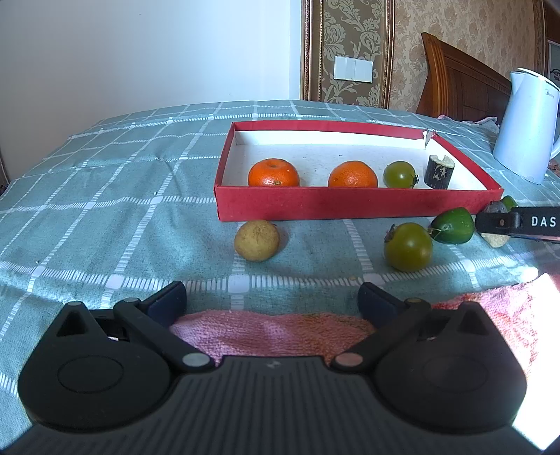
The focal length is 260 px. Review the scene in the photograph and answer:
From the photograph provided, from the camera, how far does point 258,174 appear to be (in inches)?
8.56

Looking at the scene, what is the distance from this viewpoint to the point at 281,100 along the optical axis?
623 millimetres

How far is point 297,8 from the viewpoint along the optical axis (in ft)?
2.15

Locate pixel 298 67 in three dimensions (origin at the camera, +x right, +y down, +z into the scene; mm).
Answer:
(87, -524, 775)

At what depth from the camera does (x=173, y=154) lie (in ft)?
1.09

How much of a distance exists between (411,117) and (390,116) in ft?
0.22

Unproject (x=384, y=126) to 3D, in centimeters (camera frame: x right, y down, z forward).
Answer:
(16.9, -14.5, 35.2)

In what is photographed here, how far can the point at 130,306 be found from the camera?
0.09 meters

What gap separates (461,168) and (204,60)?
0.81 meters

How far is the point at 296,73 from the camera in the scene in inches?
31.30

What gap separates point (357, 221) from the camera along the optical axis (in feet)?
0.71

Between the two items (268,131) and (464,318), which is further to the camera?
(268,131)

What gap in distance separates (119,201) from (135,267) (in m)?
0.11

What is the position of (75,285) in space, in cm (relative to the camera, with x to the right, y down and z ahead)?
(-14.6, 4.7, 14.8)

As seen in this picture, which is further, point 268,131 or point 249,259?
point 268,131

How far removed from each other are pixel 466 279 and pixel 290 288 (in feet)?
0.45

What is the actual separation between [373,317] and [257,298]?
6.9cm

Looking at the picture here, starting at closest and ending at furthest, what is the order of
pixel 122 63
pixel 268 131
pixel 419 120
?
pixel 268 131, pixel 419 120, pixel 122 63

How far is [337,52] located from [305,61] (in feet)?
0.44

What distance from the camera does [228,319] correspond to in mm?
123

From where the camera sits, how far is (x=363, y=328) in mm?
117

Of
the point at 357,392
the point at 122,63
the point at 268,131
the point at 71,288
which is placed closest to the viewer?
the point at 357,392
